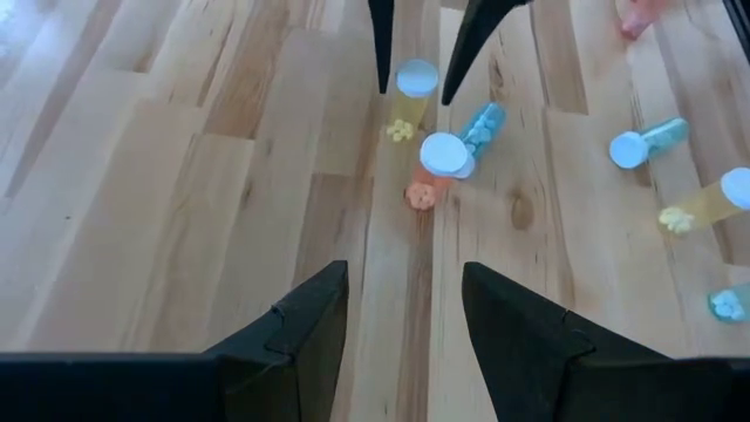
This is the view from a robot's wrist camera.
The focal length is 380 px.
Tapping the pink bottle at (634, 28) on its left edge sends it which way, away from the centre or toward the centre of the image? away from the centre
Suppose the white cap at (417, 72) and the pink bottle at (634, 28) swapped spots. In the image, which side of the pink bottle at (634, 28) would the white cap at (417, 72) then be on: left or right? right
Sorting the white cap at (417, 72) and the pale teal medicine bottle at (636, 147) by pixel row counted from the top, largest first, which ends up first in the list: the white cap at (417, 72) or the pale teal medicine bottle at (636, 147)? the pale teal medicine bottle
If a sheet slid horizontally across the camera's lens and covered the white cap at (417, 72) before the pale teal medicine bottle at (636, 147), which side did it come in from, right or left? left
Would the pale teal medicine bottle at (636, 147) sit on the right once the photo is rotated through 180 degrees? no
